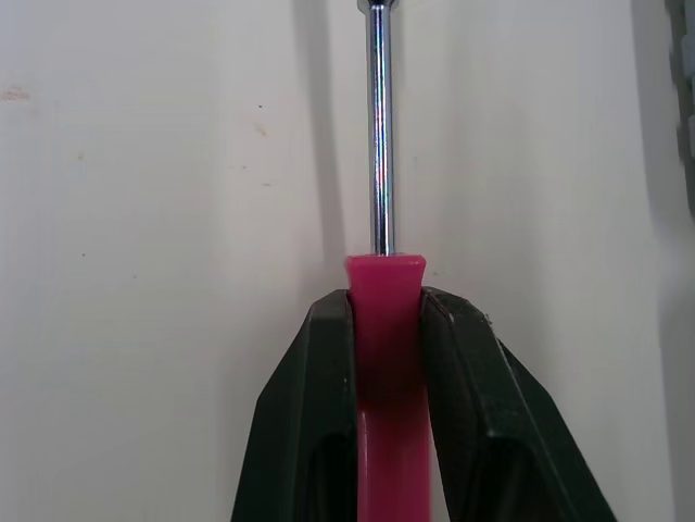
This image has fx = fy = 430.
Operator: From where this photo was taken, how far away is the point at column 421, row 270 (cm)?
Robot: 9.0 cm
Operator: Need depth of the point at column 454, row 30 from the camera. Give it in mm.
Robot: 122 mm
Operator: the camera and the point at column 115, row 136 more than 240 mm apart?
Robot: Nope
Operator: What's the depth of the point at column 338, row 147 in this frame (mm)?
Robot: 117 mm
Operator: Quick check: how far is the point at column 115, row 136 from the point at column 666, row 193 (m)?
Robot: 0.156 m
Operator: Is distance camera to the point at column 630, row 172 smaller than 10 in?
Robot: Yep
